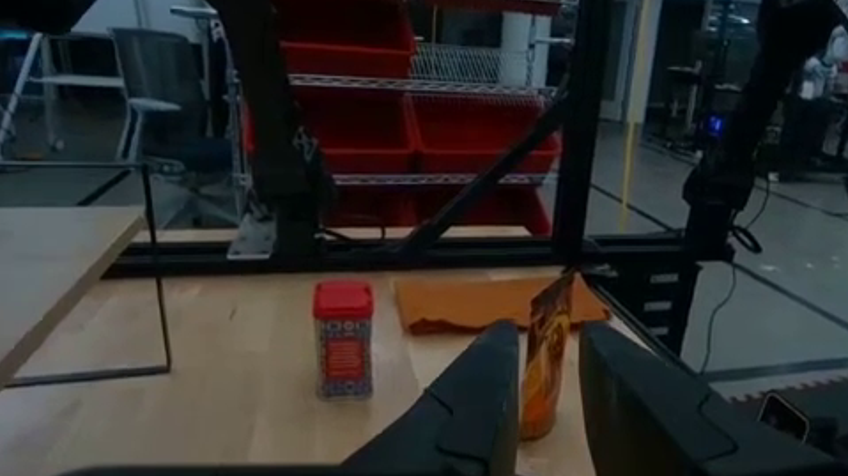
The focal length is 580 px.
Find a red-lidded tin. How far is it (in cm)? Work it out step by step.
Pixel: (344, 296)
Opposite edges: (343, 282), (343, 397)
Size in pixels = 397 - 282 = 115 px
Actual size: about 9.2 cm
Distance = focal length * actual size / size in pixels = 580 * 9.2 / 115 = 46.4 cm
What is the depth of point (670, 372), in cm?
8.1
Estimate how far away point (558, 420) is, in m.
0.46
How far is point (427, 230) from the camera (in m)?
0.74
